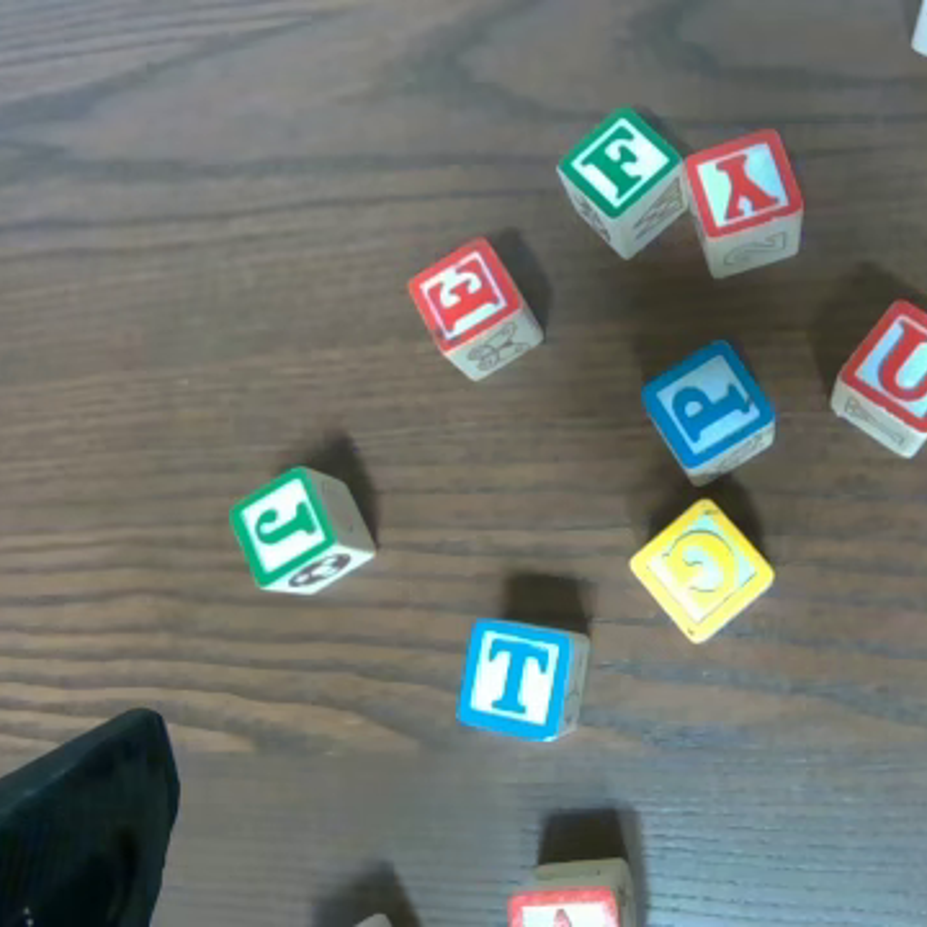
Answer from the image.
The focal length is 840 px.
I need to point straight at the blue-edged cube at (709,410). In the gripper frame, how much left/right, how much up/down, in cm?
right 4.2 centimetres / down 2.1 centimetres

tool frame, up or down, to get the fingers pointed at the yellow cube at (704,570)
down

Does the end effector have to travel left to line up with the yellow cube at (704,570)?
nope

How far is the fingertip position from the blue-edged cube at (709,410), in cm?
16.1 centimetres

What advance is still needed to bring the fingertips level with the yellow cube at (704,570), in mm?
127 millimetres

